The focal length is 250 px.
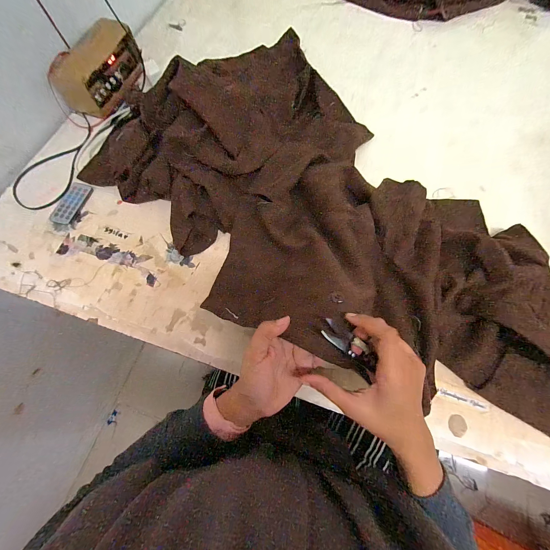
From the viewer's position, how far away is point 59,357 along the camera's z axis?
764mm

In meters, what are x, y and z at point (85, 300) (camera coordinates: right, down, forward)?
(-0.302, 0.040, 0.406)

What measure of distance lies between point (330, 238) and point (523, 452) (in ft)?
1.229

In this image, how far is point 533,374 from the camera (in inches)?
13.55

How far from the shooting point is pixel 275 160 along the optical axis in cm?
42.6

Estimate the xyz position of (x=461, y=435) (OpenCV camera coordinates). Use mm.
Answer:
(249, 215, 340)

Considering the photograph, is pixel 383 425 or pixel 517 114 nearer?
pixel 383 425

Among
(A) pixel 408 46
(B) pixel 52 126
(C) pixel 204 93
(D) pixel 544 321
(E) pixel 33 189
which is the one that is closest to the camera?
(D) pixel 544 321

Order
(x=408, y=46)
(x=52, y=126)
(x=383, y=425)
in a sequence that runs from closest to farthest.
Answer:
1. (x=383, y=425)
2. (x=52, y=126)
3. (x=408, y=46)

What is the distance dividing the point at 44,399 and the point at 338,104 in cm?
109.3

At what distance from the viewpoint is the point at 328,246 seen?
0.363 meters

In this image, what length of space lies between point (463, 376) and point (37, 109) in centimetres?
87.7

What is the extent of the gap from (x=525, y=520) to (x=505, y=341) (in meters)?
1.137

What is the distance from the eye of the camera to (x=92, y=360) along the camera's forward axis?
2.925ft

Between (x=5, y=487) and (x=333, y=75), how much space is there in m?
1.342

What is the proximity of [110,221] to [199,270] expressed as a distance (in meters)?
0.190

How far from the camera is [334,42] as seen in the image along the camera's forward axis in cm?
59.0

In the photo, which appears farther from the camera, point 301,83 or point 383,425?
point 301,83

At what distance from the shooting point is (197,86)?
16.81 inches

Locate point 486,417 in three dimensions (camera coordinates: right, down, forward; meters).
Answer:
(0.288, 0.194, 0.345)

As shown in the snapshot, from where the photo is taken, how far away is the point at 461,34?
603 millimetres

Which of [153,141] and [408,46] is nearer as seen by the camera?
[153,141]

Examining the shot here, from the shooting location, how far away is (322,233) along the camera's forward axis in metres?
0.370
